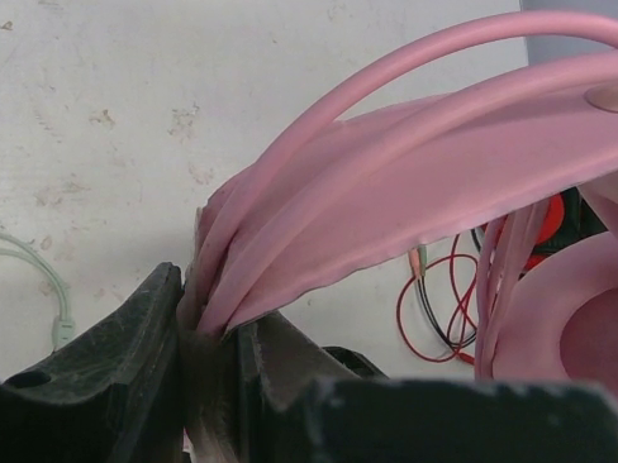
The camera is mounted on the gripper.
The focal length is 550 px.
> At what distance from the camera does pixel x=161, y=42 appear?
Roughly 44.0 cm from the viewpoint.
> How far is pixel x=52, y=154 from where the picture was taken?
Depth: 38.2 cm.
> Does pixel x=118, y=397 appear deeper in the image than pixel x=556, y=74?
no
> Estimate the distance between the camera and pixel x=28, y=318.
36.8 cm from the camera.
> Estimate depth: pixel x=33, y=343.
I'd say 36.9 cm.
> please estimate depth for pixel x=236, y=215
Pixel x=236, y=215 sits about 10.7 cm away.
> how far is it pixel x=161, y=42 to pixel x=556, y=74
About 39.8 cm.
